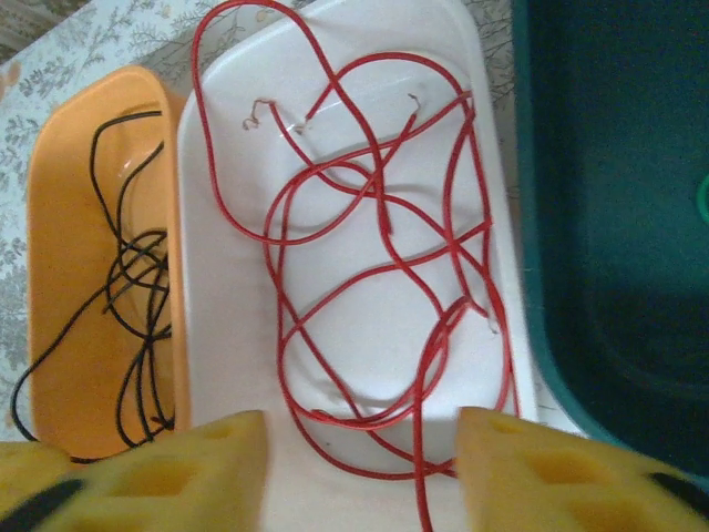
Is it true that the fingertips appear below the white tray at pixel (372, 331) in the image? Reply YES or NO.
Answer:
YES.
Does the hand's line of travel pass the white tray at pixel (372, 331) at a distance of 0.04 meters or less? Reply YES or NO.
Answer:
NO.
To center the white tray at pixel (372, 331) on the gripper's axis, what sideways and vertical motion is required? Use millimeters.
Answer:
8 millimeters right, 62 millimeters down.
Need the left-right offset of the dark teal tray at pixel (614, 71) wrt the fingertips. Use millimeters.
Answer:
111 millimeters right.
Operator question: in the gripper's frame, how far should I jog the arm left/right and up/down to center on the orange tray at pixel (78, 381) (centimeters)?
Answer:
20.5 centimeters left, 13.8 centimeters down.
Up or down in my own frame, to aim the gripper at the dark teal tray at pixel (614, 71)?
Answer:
Up.
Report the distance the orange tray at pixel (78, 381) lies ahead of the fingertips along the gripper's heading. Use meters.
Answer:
Around 0.180 meters.
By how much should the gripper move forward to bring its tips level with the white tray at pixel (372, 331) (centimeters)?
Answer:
Around 13.1 centimeters.
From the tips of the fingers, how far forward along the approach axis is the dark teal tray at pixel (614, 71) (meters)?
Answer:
Around 0.133 meters.
